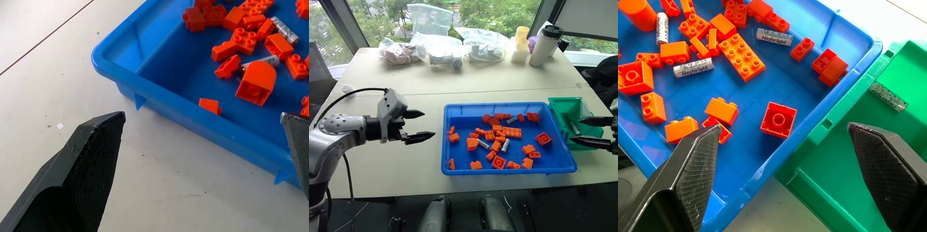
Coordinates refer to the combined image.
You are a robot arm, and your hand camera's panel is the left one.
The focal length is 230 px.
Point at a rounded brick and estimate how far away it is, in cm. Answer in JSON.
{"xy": [260, 63], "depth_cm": 22.8}
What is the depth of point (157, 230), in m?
0.178
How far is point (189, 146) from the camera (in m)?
0.216
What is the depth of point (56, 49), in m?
0.264
